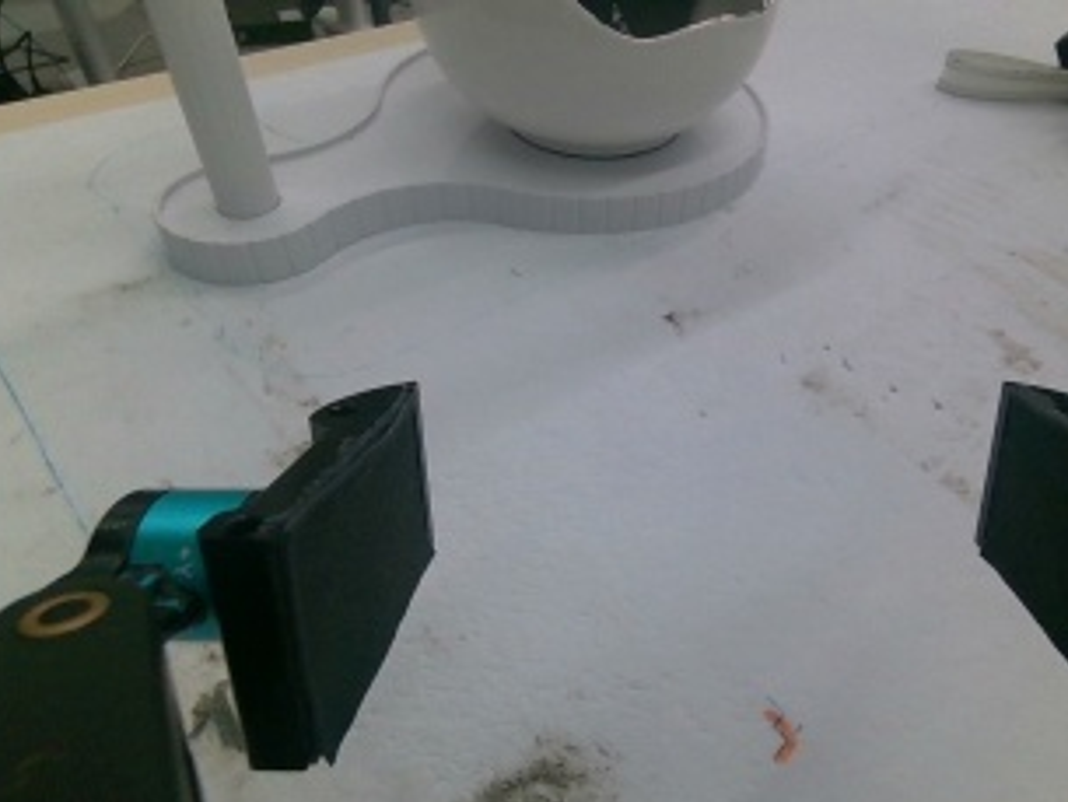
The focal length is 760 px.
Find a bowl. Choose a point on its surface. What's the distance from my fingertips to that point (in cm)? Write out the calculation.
Where the fingertips would meet: at (707, 463), depth ≈ 11.2 cm
Bowl: at (597, 75), depth ≈ 24.6 cm
Forward = object depth − fingertip depth = 24.6 − 11.2 = 13.4 cm
Right of the fingertips ≈ -2.3 cm
Down from the fingertips ≈ -11.8 cm
Distance = √(forward² + right² + down²) = √(13.4² + (-2.3)² + (-11.8)²) = 18.0 cm
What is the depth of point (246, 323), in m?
0.233
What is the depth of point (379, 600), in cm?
8.7
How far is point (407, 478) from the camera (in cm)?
9.6
